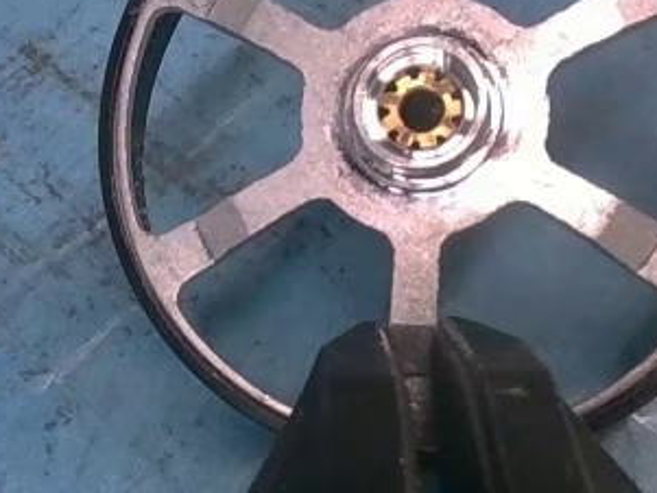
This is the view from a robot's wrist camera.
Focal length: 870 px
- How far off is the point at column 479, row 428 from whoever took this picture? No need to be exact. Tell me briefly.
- Approximately 3 inches.
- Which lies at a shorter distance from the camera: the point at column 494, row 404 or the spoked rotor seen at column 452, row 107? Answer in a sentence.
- It's the point at column 494, row 404.
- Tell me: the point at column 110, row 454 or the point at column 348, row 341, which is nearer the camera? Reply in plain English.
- The point at column 348, row 341, by the look of it.
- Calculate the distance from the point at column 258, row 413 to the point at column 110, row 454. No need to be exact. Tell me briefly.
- Somewhere around 1 inch.
